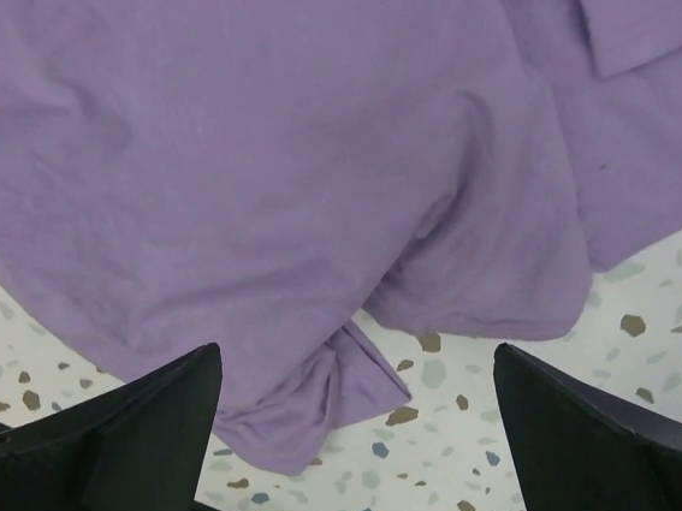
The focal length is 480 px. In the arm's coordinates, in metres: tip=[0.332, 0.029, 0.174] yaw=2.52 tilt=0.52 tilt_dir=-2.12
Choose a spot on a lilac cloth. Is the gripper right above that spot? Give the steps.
Lilac cloth: pixel (232, 173)
Going straight down, the gripper lands at: (369, 240)
Gap right in the picture ≈ -0.085 m
Gap up in the picture ≈ 0.038 m
Picture right, in the arm's axes = (cos(yaw), sin(yaw)) = (cos(2.52), sin(2.52)) = (-0.813, 0.582)
Picture up, in the arm's axes = (-sin(yaw), cos(yaw)) = (-0.582, -0.813)
Move = gap right * picture right + gap up * picture up = -0.085 * (-0.813, 0.582) + 0.038 * (-0.582, -0.813) = (0.047, -0.080) m
Goal = tip + move = (0.332, 0.029) + (0.047, -0.080) = (0.379, -0.051) m
Distance to move = sqrt(0.047^2 + (-0.080)^2) = 0.093 m
Lined up (within 0.02 m)? 0.093 >= 0.02, so no
